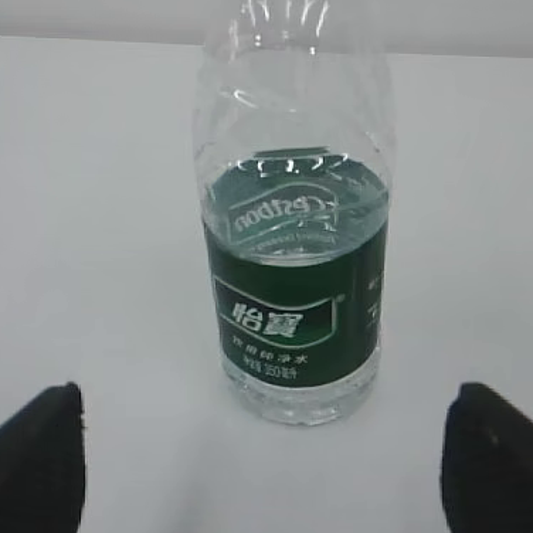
> Measure the gap from the fingertips to the bottle @ 291,248. Tell me briefly.
0.075 m in a straight line.
